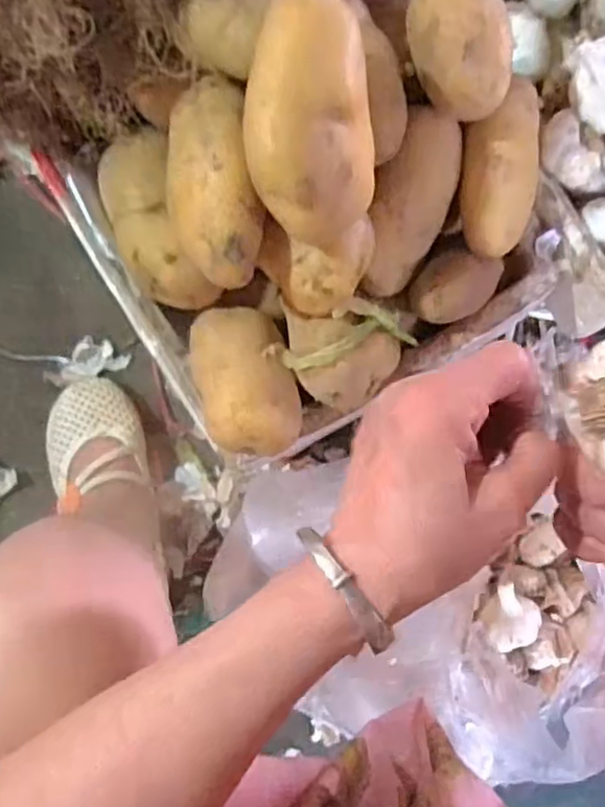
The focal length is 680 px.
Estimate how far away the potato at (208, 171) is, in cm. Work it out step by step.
Edge pixels: (192, 82), (230, 291)
Actual span: about 12.8 cm
Apparent span = sqrt((230 - 192)^2 + (291 - 82)^2) = 212 px
Distance from the camera = focal length * actual span / apparent span = 680 * 12.8 / 212 = 41.1 cm
